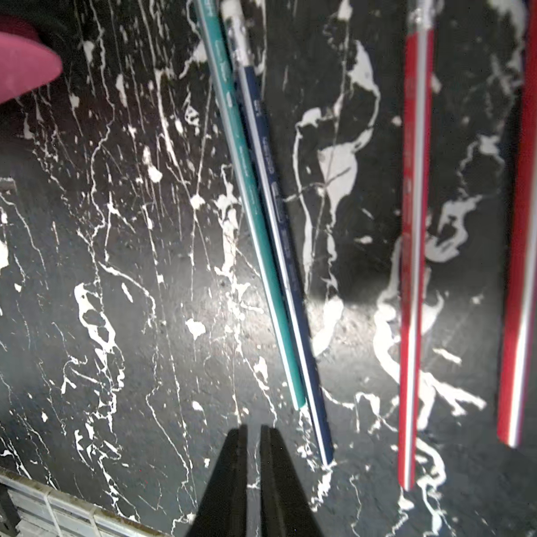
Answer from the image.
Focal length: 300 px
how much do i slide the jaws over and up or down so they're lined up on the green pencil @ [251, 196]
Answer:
left 0.3 cm, then up 6.0 cm
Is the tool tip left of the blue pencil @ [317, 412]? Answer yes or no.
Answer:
yes
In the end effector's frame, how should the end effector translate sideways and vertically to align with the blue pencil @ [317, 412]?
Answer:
right 2.9 cm, then down 3.4 cm
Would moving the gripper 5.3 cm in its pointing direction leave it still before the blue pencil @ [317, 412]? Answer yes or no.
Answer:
no
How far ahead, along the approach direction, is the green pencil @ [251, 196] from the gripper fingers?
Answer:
5.7 cm
